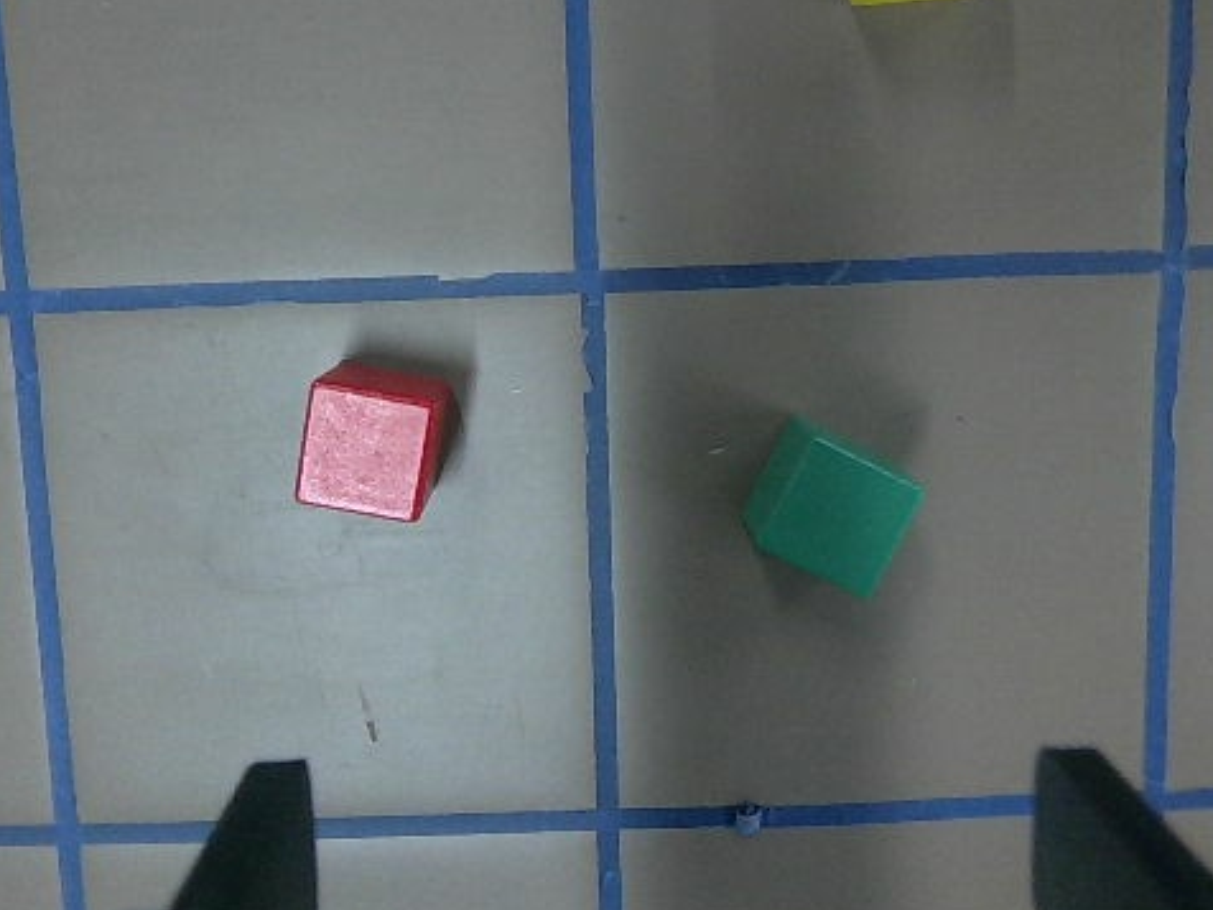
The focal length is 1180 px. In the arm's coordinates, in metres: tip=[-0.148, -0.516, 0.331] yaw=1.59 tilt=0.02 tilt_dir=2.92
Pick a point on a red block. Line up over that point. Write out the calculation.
Red block: pixel (375, 421)
Spot straight below the gripper: (604, 418)
Gap right in the image ≈ -0.087 m
Gap up in the image ≈ 0.009 m
Image right, in the arm's axes = (cos(yaw), sin(yaw)) = (cos(1.59), sin(1.59)) = (-0.019, 1.000)
Image up, in the arm's axes = (-sin(yaw), cos(yaw)) = (-1.000, -0.019)
Move = gap right * image right + gap up * image up = -0.087 * (-0.019, 1.000) + 0.009 * (-1.000, -0.019) = (-0.007, -0.087) m
Goal = tip + move = (-0.148, -0.516) + (-0.007, -0.087) = (-0.155, -0.603) m
Length of the move = sqrt((-0.007)^2 + (-0.087)^2) = 0.087 m
Lined up already (within 0.02 m)? 0.087 >= 0.02, so no
